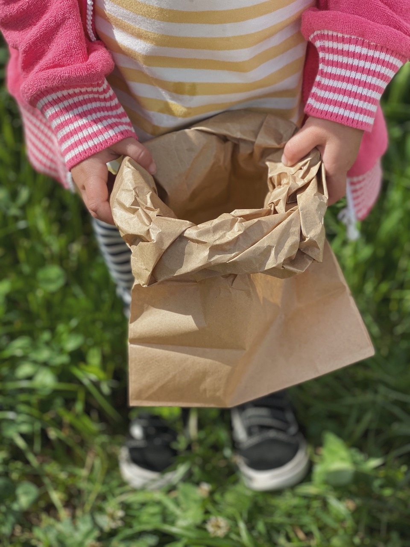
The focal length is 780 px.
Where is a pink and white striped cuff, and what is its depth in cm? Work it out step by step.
Location: (85, 119)
Opposite edges: (37, 107), (133, 130)
Span in the image = sqrt((133 - 37)**2 + (130 - 107)**2) = 99 px
Actual span ~ 7.0 cm
Depth = focal length * actual span / span in the image = 780 * 7.0 / 99 = 55.2 cm
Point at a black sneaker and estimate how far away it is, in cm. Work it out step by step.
Location: (269, 443)
Opposite edges: (259, 398), (280, 488)
Span in the image = sqrt((280 - 259)**2 + (488 - 398)**2) = 92 px
Actual span ~ 9.1 cm
Depth = focal length * actual span / span in the image = 780 * 9.1 / 92 = 77.2 cm
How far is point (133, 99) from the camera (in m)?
0.586
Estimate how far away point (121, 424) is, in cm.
82.6
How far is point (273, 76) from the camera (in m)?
0.572
